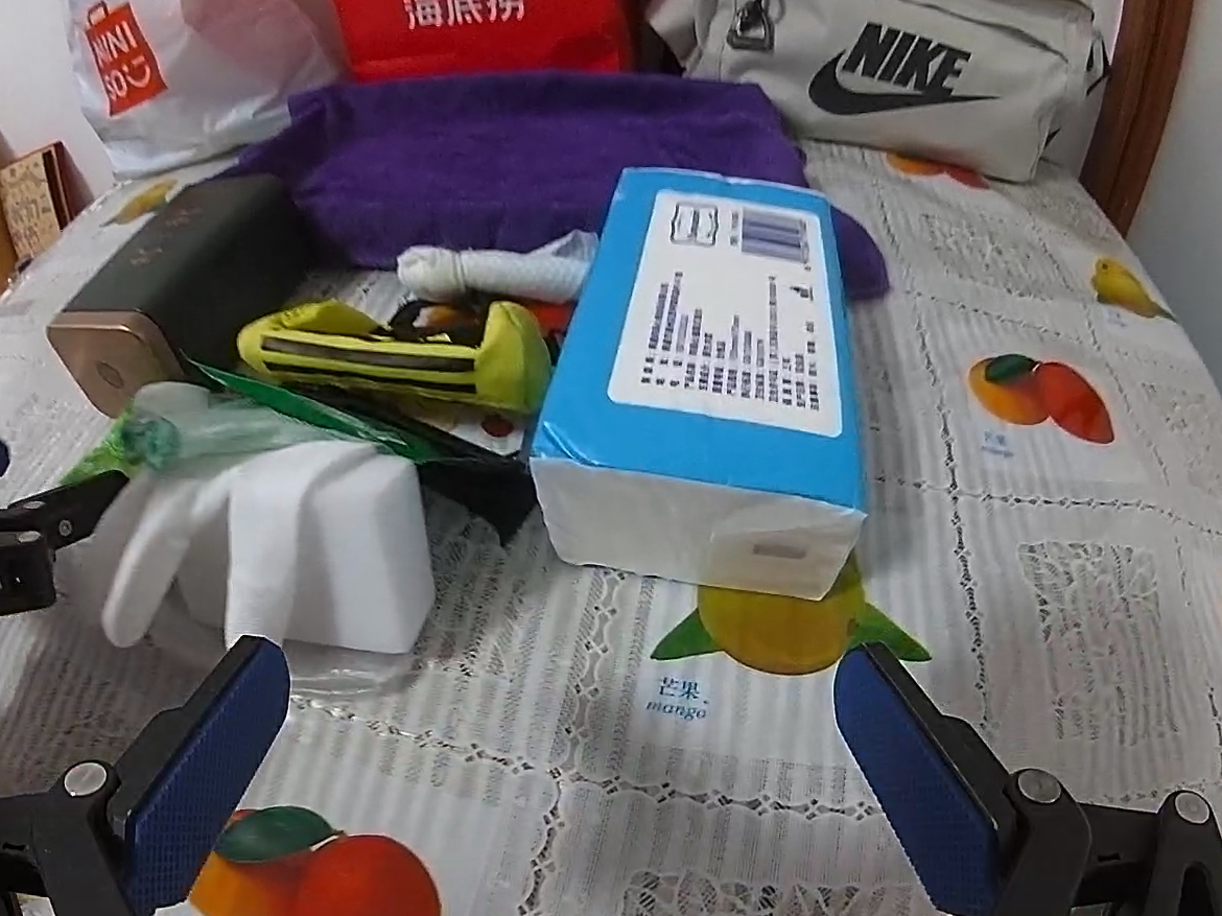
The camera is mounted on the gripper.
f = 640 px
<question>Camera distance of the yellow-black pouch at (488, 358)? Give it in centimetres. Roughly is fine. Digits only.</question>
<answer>19</answer>
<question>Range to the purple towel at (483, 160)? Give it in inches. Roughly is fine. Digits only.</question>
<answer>15</answer>
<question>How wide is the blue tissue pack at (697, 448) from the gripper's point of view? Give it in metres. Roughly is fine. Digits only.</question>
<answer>0.08</answer>
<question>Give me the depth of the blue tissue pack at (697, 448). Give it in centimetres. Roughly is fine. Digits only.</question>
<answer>16</answer>
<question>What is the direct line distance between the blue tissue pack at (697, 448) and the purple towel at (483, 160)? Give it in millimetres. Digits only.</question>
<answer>310</answer>
